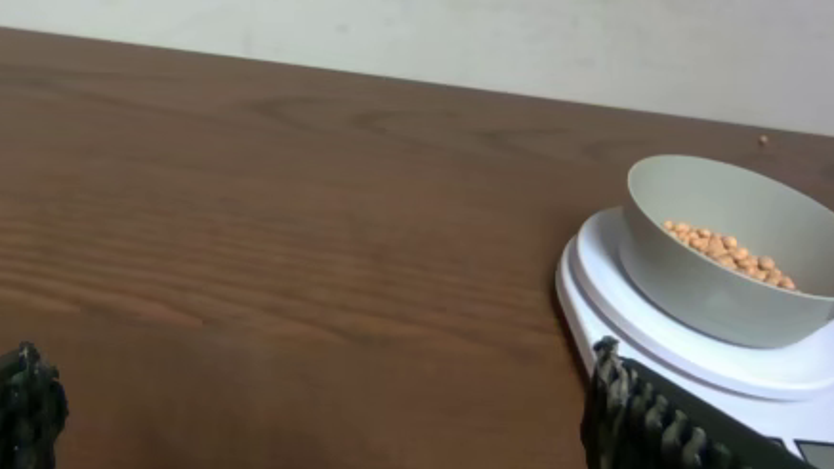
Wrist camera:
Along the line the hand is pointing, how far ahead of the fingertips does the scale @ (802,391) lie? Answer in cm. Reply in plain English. Counting only the direction the gripper points, the scale @ (802,391) is ahead of the jaw tips by 14.6 cm.
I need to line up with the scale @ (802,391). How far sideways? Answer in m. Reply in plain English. Taken left-right from the claw, the scale @ (802,391) is located 0.225 m right.
